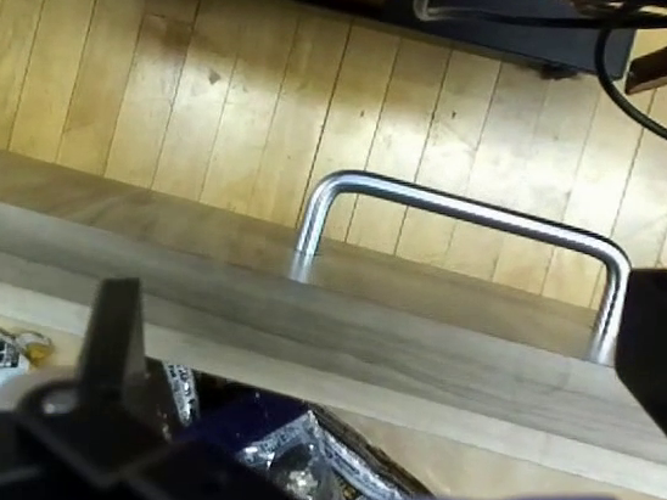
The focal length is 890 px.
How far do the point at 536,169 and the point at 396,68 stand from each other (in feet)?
0.649

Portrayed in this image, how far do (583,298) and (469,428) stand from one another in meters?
0.865

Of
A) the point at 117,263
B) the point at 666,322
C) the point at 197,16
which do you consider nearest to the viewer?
the point at 666,322

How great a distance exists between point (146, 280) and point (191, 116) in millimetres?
811

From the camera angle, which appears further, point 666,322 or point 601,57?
point 601,57

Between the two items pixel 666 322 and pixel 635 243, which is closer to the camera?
pixel 666 322

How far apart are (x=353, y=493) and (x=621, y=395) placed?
119mm

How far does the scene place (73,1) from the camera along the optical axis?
976 mm

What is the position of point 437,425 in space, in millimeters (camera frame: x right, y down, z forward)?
(27, 47, 248)

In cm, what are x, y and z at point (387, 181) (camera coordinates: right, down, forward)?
(1.7, -2.3, 29.7)

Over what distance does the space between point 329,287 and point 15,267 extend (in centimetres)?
8.0

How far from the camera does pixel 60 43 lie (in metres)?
0.980

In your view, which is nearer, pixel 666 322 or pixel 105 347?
pixel 105 347

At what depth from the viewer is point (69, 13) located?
3.207 ft

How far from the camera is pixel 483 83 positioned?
1.037 m

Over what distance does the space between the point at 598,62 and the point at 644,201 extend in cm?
66.2

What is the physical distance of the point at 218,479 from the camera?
90 mm

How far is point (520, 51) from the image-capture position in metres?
0.949

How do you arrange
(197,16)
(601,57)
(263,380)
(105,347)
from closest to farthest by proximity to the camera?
(105,347) → (263,380) → (601,57) → (197,16)

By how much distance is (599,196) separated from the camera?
1.065m

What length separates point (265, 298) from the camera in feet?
0.731

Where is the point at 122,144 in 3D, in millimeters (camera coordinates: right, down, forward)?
(-244, -122, 1002)

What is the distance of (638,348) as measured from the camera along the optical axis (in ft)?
0.541
